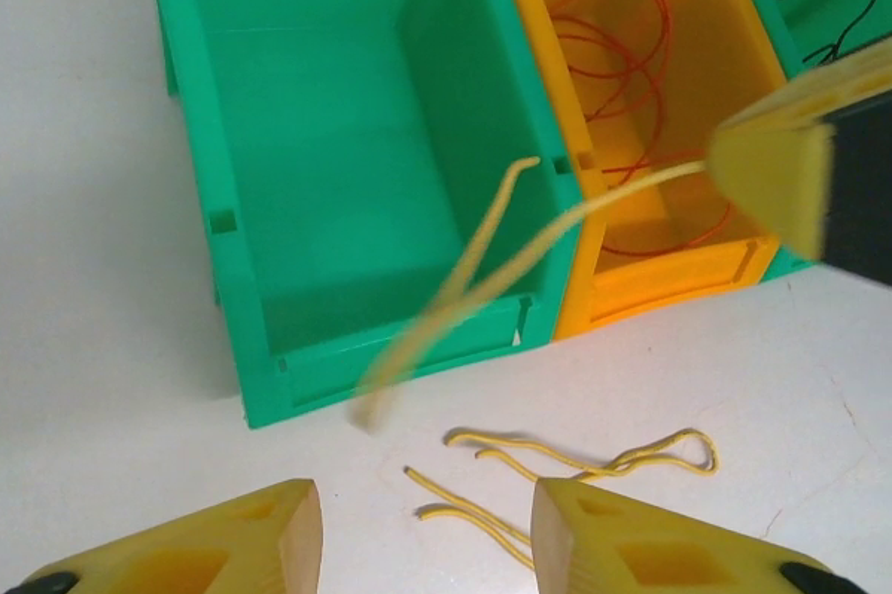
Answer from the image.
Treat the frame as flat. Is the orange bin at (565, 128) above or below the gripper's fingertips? above
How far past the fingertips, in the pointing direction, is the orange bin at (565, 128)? ~13.7 cm
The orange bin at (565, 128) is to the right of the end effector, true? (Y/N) Y
